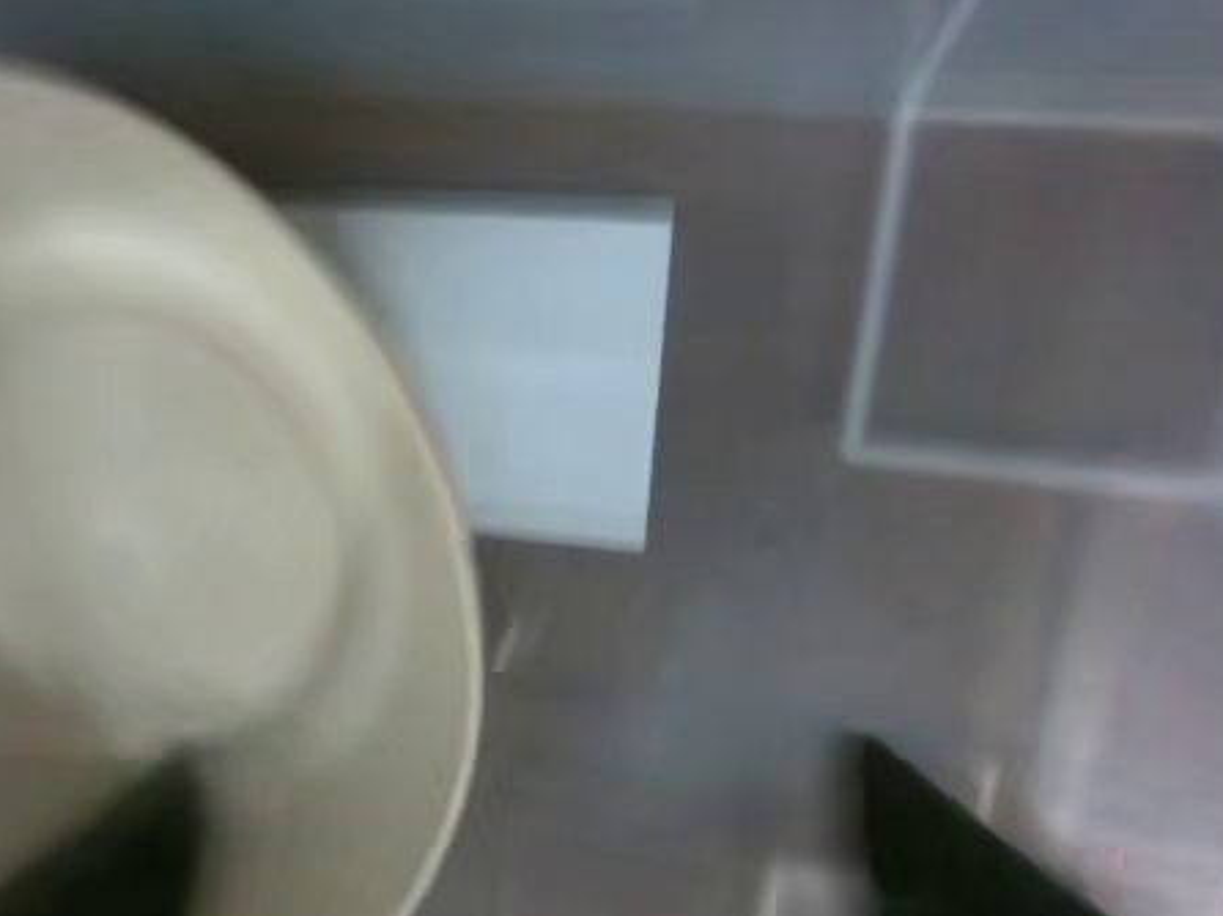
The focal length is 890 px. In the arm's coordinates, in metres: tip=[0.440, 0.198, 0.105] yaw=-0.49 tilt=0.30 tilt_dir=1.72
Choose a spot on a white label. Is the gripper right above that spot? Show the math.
White label: at (514, 368)
Going straight down, the gripper lands at: (597, 518)
Error right in the picture: about -0.019 m
Error up in the picture: about 0.034 m
Picture right, in the arm's axes = (cos(yaw), sin(yaw)) = (cos(-0.49), sin(-0.49)) = (0.882, -0.471)
Picture up, in the arm's axes = (-sin(yaw), cos(yaw)) = (0.471, 0.882)
Move = error right * picture right + error up * picture up = -0.019 * (0.882, -0.471) + 0.034 * (0.471, 0.882) = (-0.001, 0.039) m
New position = tip + move = (0.440, 0.198) + (-0.001, 0.039) = (0.439, 0.237) m
Length of the move = sqrt((-0.001)^2 + 0.039^2) = 0.039 m
Lined up (within 0.02 m)? 0.039 >= 0.02, so no
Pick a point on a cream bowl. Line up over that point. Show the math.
Cream bowl: at (47, 519)
Going straight down, the gripper lands at: (597, 518)
Error right in the picture: about -0.133 m
Error up in the picture: about -0.005 m
Picture right, in the arm's axes = (cos(yaw), sin(yaw)) = (cos(-0.49), sin(-0.49)) = (0.882, -0.471)
Picture up, in the arm's axes = (-sin(yaw), cos(yaw)) = (0.471, 0.882)
Move = error right * picture right + error up * picture up = -0.133 * (0.882, -0.471) + (-0.005) * (0.471, 0.882) = (-0.120, 0.058) m
New position = tip + move = (0.440, 0.198) + (-0.120, 0.058) = (0.320, 0.256) m
Length of the move = sqrt((-0.120)^2 + 0.058^2) = 0.133 m
Lined up before moving (within 0.02 m)? 0.133 >= 0.02, so no
